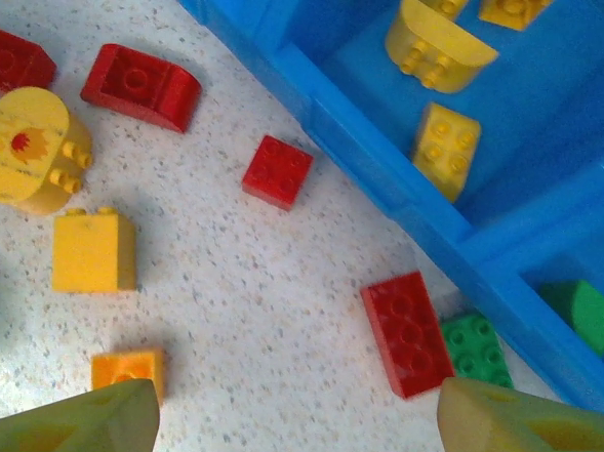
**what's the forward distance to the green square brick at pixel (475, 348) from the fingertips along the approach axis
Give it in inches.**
Approximately 4.2 in.

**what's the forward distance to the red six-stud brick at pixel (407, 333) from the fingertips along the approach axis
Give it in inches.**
Approximately 4.2 in.

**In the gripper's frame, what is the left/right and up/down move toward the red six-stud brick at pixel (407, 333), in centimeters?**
It's 6.1 cm right and 6.5 cm down.

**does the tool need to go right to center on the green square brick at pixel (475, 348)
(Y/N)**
Y

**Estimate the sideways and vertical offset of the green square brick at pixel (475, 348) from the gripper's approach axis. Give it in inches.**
It's 3.9 in right and 3.0 in down in the gripper's frame.

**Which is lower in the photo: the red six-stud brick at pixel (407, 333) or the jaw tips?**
In the photo, the jaw tips appear lower than the red six-stud brick at pixel (407, 333).

